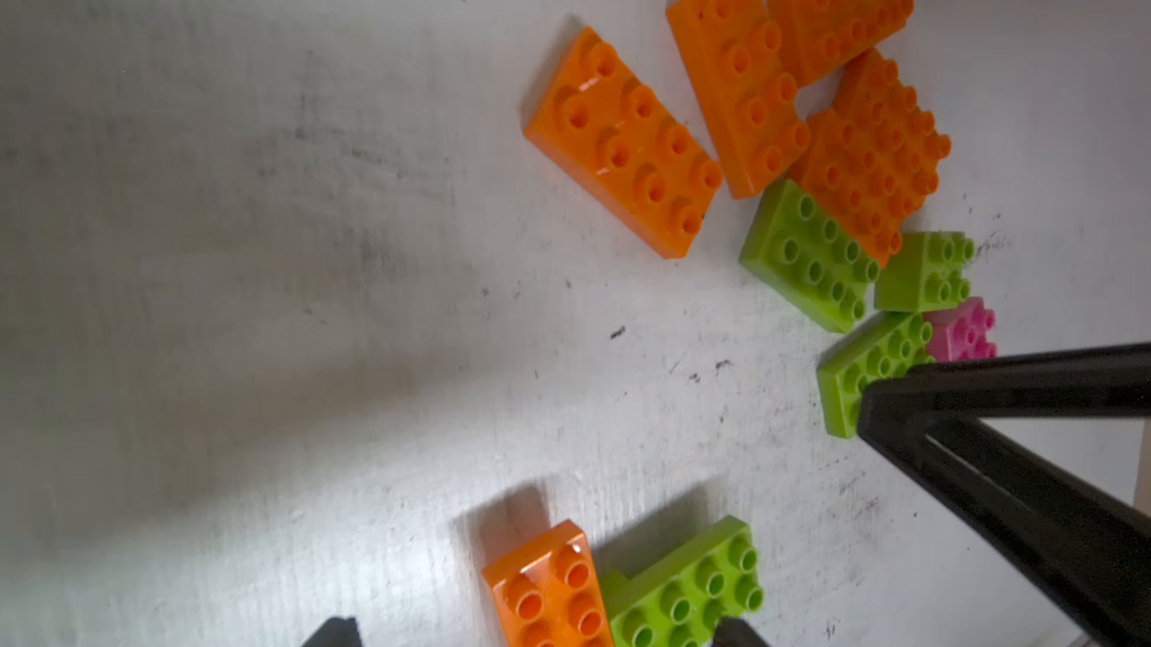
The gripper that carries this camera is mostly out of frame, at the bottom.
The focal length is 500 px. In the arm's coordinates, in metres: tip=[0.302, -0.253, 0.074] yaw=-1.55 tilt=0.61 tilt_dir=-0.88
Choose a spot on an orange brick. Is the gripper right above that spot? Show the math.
Orange brick: at (601, 125)
Going straight down, the gripper lands at: (440, 526)
Error right in the picture ≈ 0.045 m
Error up in the picture ≈ 0.108 m
Picture right, in the arm's axes = (cos(yaw), sin(yaw)) = (cos(-1.55), sin(-1.55)) = (0.021, -1.000)
Picture up, in the arm's axes = (-sin(yaw), cos(yaw)) = (1.000, 0.021)
Move = error right × picture right + error up × picture up = 0.045 × (0.021, -1.000) + 0.108 × (1.000, 0.021) = (0.109, -0.043) m
Target = tip + move = (0.302, -0.253) + (0.109, -0.043) = (0.411, -0.296) m
Length of the move = √(0.109² + (-0.043)²) = 0.117 m
Lined up (within 0.02 m)? 0.117 ≥ 0.02, so no
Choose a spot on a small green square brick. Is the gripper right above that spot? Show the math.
Small green square brick: at (883, 350)
Going straight down, the gripper lands at: (440, 526)
Error right in the picture ≈ 0.195 m
Error up in the picture ≈ 0.041 m
Picture right, in the arm's axes = (cos(yaw), sin(yaw)) = (cos(-1.55), sin(-1.55)) = (0.021, -1.000)
Picture up, in the arm's axes = (-sin(yaw), cos(yaw)) = (1.000, 0.021)
Move = error right × picture right + error up × picture up = 0.195 × (0.021, -1.000) + 0.041 × (1.000, 0.021) = (0.045, -0.194) m
Target = tip + move = (0.302, -0.253) + (0.045, -0.194) = (0.347, -0.447) m
Length of the move = √(0.045² + (-0.194)²) = 0.199 m
Lined up (within 0.02 m)? 0.199 ≥ 0.02, so no
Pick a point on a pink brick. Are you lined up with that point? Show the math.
Pink brick: at (962, 325)
Going straight down, the gripper lands at: (440, 526)
Error right in the picture ≈ 0.231 m
Error up in the picture ≈ 0.051 m
Picture right, in the arm's axes = (cos(yaw), sin(yaw)) = (cos(-1.55), sin(-1.55)) = (0.021, -1.000)
Picture up, in the arm's axes = (-sin(yaw), cos(yaw)) = (1.000, 0.021)
Move = error right × picture right + error up × picture up = 0.231 × (0.021, -1.000) + 0.051 × (1.000, 0.021) = (0.056, -0.230) m
Target = tip + move = (0.302, -0.253) + (0.056, -0.230) = (0.358, -0.483) m
Length of the move = √(0.056² + (-0.230)²) = 0.237 m
Lined up (within 0.02 m)? 0.237 ≥ 0.02, so no
